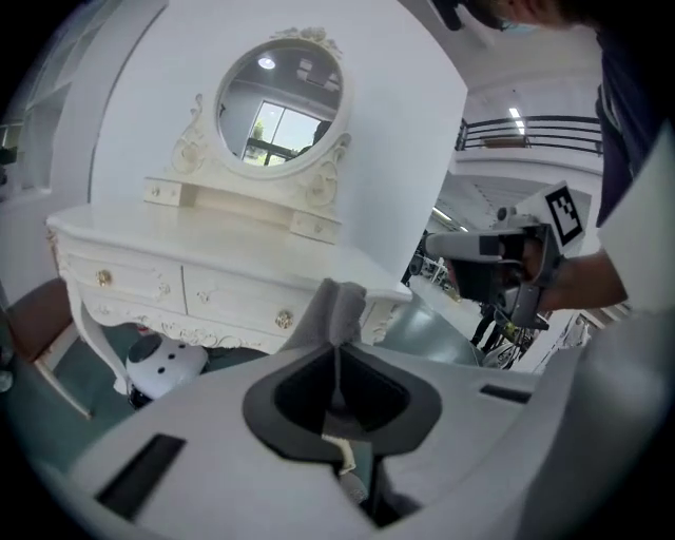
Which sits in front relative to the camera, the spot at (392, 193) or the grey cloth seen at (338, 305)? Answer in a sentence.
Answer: Looking at the spot at (392, 193) and the grey cloth seen at (338, 305), what sits nearer the lens is the grey cloth seen at (338, 305).
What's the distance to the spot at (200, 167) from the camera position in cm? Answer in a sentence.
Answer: The distance from the camera to the spot at (200, 167) is 41.4 centimeters.
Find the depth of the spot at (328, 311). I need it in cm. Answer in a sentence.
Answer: The spot at (328, 311) appears at a camera distance of 10.8 centimeters.
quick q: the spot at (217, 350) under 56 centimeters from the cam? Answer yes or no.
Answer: No
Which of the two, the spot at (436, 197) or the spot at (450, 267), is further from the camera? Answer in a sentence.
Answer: From the camera's viewpoint, the farther of the spot at (436, 197) and the spot at (450, 267) is the spot at (436, 197).
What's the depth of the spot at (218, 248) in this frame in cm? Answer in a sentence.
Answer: The spot at (218, 248) is at a depth of 24.3 centimeters.
